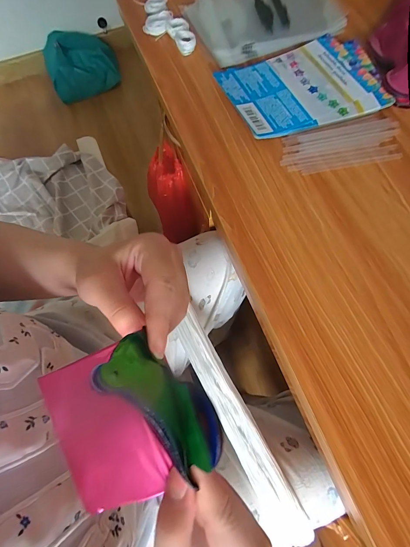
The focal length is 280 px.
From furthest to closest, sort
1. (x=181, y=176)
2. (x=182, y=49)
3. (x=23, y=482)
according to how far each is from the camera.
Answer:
1. (x=181, y=176)
2. (x=182, y=49)
3. (x=23, y=482)

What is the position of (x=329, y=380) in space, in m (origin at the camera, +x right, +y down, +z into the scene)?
(0.113, 0.097, 0.249)

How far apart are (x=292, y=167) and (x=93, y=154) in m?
0.606

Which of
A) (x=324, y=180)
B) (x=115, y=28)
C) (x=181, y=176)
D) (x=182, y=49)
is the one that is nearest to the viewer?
(x=324, y=180)

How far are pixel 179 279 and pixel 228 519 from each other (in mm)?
140

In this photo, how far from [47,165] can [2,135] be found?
1.187m

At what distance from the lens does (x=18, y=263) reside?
0.273 m

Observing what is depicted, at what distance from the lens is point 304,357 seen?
0.847 feet

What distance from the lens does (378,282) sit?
0.913 ft

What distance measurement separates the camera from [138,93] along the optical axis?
1.410 m

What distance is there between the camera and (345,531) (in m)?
0.421

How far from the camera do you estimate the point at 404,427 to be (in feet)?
0.777

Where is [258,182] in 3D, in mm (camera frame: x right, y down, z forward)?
(62, -104, 317)

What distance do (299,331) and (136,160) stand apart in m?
1.713

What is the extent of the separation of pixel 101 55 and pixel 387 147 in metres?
1.480

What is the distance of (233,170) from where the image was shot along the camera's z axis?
32.0 cm

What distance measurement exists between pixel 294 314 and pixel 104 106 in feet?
5.478

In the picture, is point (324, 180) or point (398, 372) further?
point (324, 180)

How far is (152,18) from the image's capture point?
40.1cm

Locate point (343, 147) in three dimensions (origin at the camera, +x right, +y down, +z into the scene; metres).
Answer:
(0.165, -0.150, 0.327)

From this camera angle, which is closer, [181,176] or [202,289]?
[202,289]

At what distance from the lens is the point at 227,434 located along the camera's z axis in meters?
0.392

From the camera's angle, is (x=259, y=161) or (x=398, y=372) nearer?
(x=398, y=372)
